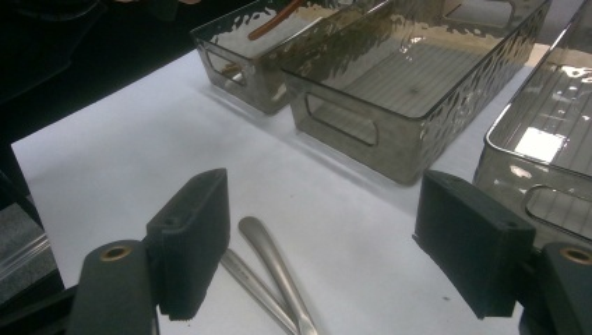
Query: Of the spot at pixel (300, 186) and the spot at pixel (409, 253), which is a longer way from the camera?
Result: spot at pixel (300, 186)
Query: Give a pixel on any metal handles, and its distance along the optical axis in mm.
Result: (278, 267), 234 millimeters
